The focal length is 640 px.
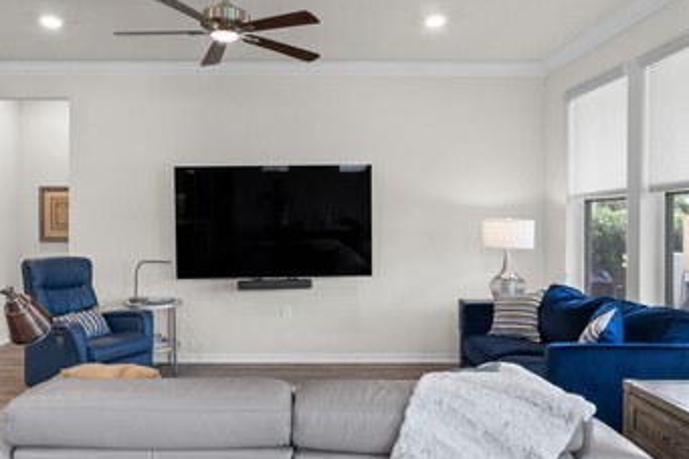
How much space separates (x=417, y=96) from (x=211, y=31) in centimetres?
262

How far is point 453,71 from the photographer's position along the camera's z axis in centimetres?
580

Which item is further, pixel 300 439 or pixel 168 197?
pixel 168 197

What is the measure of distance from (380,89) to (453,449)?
4.44m

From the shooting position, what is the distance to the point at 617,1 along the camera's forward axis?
4323 mm

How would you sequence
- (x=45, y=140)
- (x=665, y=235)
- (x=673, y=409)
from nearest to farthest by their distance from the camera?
(x=673, y=409), (x=665, y=235), (x=45, y=140)

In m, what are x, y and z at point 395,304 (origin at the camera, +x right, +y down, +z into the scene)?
(0.44, 0.68, 5.77)

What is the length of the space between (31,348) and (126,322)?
0.69 m

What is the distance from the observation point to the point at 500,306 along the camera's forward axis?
185 inches

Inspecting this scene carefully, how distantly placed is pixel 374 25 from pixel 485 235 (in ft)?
6.19

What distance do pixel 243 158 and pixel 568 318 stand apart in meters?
3.03

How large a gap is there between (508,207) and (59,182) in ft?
16.0

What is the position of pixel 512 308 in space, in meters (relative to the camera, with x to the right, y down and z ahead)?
(1.19, 0.57, 4.63)

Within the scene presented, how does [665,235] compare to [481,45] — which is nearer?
[665,235]

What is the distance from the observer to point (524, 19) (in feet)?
15.3

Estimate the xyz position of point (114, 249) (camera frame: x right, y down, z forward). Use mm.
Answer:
(-2068, 182, 5602)

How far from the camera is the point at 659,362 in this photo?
3.13 metres

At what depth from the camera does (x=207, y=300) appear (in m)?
5.68

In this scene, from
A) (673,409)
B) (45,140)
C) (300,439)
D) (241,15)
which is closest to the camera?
(300,439)

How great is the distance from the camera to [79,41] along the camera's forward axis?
197 inches

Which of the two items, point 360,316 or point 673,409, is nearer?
point 673,409

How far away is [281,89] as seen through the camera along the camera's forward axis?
224 inches

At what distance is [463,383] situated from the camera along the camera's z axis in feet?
5.97
